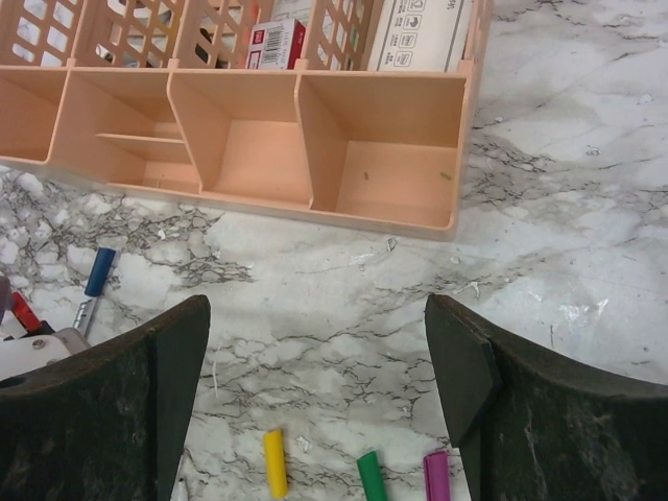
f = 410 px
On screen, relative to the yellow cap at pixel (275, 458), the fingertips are higher.
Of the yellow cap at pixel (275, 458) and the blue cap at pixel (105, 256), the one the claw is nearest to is the yellow cap.
